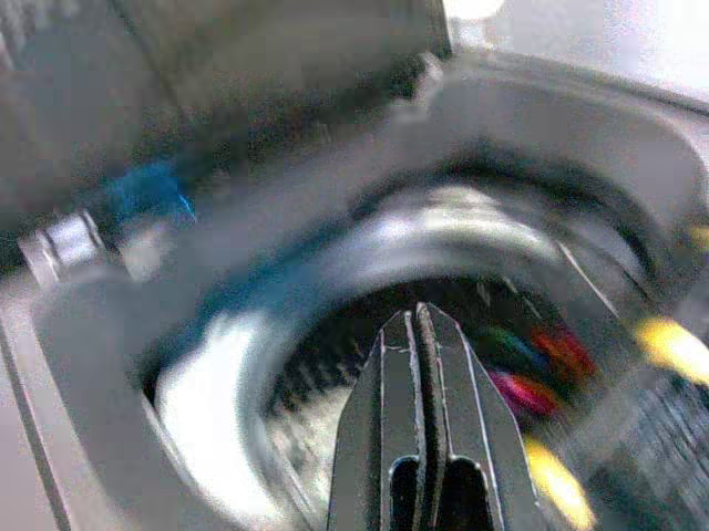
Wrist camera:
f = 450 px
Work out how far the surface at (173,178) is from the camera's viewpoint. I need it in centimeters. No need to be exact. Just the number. 33
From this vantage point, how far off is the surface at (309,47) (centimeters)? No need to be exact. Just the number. 37
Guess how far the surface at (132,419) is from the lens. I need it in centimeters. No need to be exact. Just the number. 26
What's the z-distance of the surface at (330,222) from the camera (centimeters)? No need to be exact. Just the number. 47
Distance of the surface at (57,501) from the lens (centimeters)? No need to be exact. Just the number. 17
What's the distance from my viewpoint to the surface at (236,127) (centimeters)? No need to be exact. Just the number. 35
